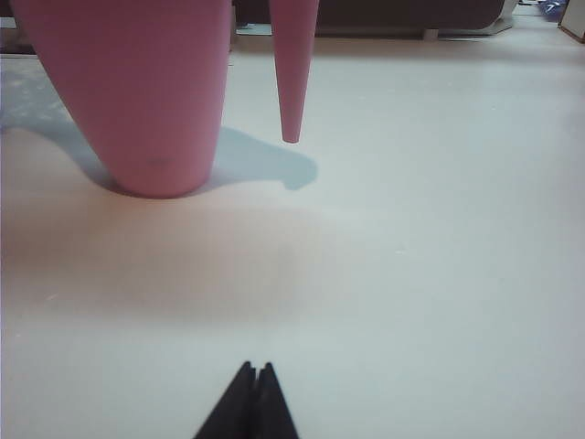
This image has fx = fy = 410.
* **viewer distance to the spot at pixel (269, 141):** 42.8 centimetres
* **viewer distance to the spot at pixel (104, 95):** 26.8 centimetres
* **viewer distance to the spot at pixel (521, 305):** 26.1 centimetres
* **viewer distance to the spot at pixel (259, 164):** 39.3 centimetres
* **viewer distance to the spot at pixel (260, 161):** 39.6 centimetres
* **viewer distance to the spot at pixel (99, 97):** 27.0 centimetres
